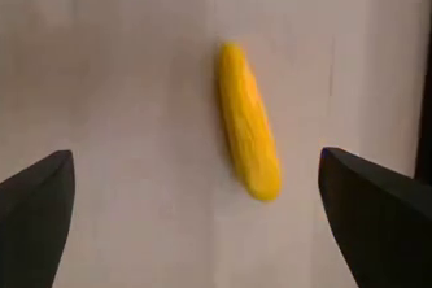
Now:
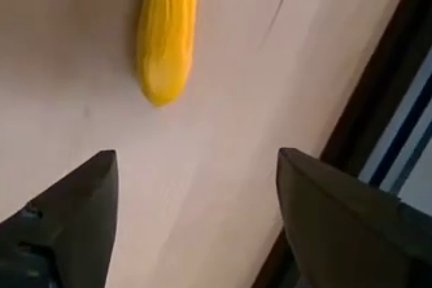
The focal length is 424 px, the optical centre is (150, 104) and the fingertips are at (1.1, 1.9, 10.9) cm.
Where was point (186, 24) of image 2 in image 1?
[268, 144]
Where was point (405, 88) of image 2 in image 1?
out of view
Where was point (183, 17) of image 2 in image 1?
[265, 141]
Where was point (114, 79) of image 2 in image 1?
[227, 194]
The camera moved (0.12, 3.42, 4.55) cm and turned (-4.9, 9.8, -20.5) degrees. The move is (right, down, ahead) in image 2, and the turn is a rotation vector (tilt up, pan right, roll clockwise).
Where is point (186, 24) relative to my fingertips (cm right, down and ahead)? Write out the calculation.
In image 1: (268, 144)
Lens distortion: small
With the camera's turn undone = (268, 144) rotated by (4.9, -9.8, 20.5) degrees = (179, 132)
Disparity in y = 132 - 24 = 108 px
Pixels from centre = 132 - 104 = 28 px
Depth = (focal length * move down - pixels from centre * move ahead) / disparity = (424 * 3.42 - 28 * 4.55) / 108 = (1450.08 - 127.4) / 108 = 1322.68 / 108 = 12.2 cm
Right of the camera = (x - centre x) * depth / focal length = (186 - 150) * 12.2 / 424 = 1.0 cm
Down from the camera = (y - centre y) * depth / focal length = (24 - 104) * 12.2 / 424 = -2.3 cm
From the fingertips = (right, down, depth) - fingertips = (1.0, -2.3, 12.2) - (1.1, 1.9, 10.9) = (-0.1, -4.2, 1.3) cm
Would closing now pinch that exact spot? no
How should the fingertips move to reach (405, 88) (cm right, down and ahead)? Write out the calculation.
In image 1: out of view, so can't triangulate
Depth ~ 15.4 cm
Right of the camera = (x - centre x) * depth / focal length = (405 - 150) * 15.4 / 424 = 9.3 cm
Down from the camera = (y - centre y) * depth / focal length = (88 - 104) * 15.4 / 424 = -0.6 cm
From the fingertips = (right, down, depth) - fingertips = (9.3, -0.6, 15.4) - (1.1, 1.9, 10.9) = (8.2, -2.5, 4.5) cm
Would closing now pinch that exact spot? no
